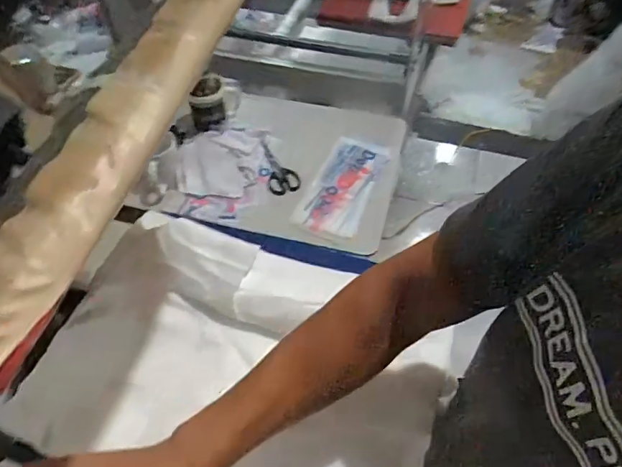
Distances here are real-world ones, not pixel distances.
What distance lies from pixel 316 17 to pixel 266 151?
710mm

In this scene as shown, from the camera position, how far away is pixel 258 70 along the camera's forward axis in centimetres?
131.1

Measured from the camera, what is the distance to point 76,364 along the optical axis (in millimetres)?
532

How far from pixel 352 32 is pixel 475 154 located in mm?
894

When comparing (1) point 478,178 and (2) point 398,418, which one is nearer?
(2) point 398,418

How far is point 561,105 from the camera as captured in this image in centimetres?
207.9

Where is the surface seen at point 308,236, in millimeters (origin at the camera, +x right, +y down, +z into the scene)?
(-5, 5, 879)

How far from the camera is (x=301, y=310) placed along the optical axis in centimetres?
58.2

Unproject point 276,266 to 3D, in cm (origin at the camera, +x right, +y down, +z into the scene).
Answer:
(-4.5, 4.4, 61.1)

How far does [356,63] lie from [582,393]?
1.062 m

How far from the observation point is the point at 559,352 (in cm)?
28.2

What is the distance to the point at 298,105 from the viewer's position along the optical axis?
108.5 cm

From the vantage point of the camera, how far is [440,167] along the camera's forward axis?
1.801m

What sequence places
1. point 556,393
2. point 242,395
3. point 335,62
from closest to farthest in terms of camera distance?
1. point 556,393
2. point 242,395
3. point 335,62

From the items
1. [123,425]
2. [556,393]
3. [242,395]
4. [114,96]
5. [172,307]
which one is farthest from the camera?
[172,307]

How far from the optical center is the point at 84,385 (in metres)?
0.523

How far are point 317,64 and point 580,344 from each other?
1.109 meters

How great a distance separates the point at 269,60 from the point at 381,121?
0.390 metres

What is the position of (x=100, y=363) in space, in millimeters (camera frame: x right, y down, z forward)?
(-245, 151, 544)

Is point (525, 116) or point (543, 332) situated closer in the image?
point (543, 332)

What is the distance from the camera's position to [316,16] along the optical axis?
4.874 feet

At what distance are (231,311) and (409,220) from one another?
1320mm

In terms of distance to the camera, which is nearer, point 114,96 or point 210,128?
point 114,96
